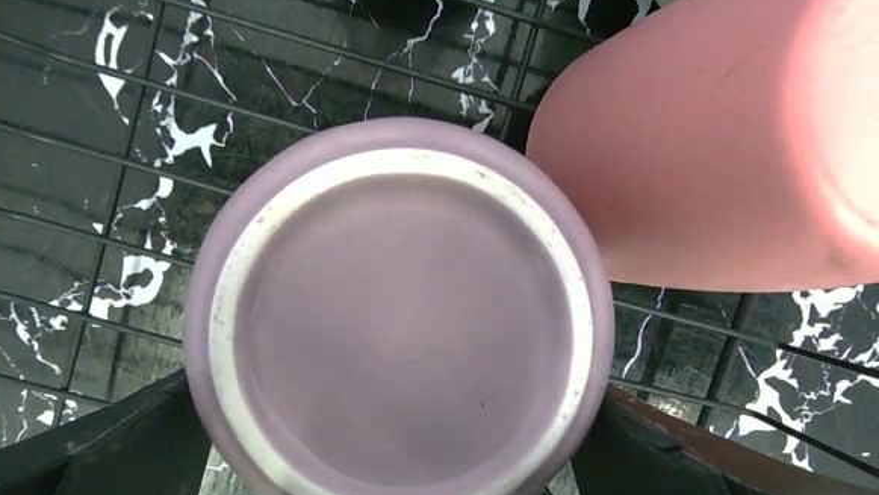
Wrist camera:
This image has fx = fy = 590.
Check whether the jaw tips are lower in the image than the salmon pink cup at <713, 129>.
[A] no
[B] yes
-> [B] yes
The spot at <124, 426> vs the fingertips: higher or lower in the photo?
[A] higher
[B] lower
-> [B] lower
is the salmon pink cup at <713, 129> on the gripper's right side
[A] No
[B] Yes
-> [B] Yes
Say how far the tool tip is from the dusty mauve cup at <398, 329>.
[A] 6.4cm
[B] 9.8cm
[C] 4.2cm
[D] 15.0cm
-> [C] 4.2cm
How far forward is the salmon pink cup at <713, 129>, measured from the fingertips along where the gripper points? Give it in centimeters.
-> 0.5cm
